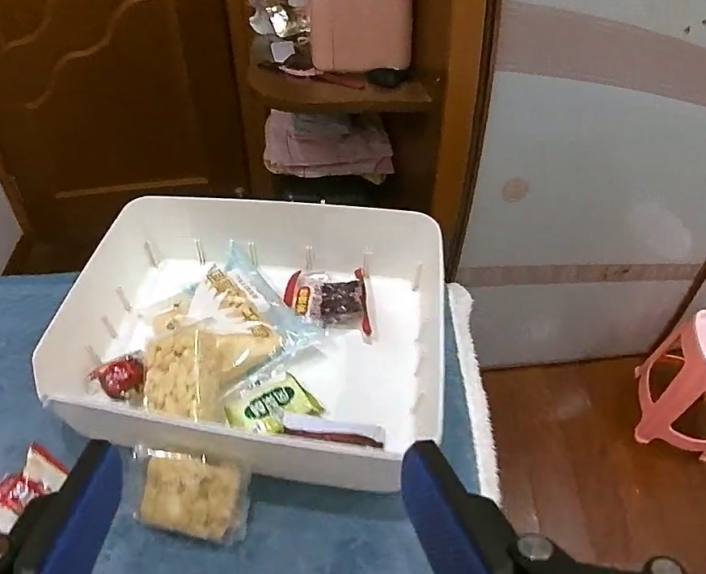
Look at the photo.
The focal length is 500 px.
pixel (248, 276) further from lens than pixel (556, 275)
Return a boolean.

False

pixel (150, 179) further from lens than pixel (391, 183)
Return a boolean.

True

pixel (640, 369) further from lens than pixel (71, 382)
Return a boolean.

True

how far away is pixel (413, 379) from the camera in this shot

16.7 inches

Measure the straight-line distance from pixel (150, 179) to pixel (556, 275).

45.7 inches

